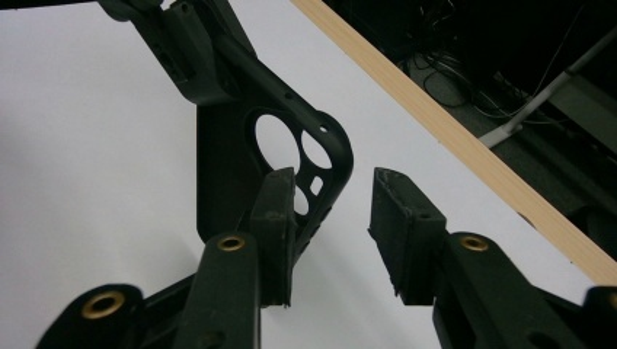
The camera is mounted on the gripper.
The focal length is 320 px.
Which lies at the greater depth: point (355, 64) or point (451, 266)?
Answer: point (355, 64)
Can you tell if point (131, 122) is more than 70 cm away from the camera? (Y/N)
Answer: N
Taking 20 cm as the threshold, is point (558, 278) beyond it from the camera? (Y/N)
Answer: Y
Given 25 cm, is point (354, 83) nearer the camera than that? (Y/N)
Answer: N
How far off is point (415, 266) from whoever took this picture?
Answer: around 7.7 cm
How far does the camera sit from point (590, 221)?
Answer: around 74.5 cm
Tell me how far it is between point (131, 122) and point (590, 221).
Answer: around 96.5 cm
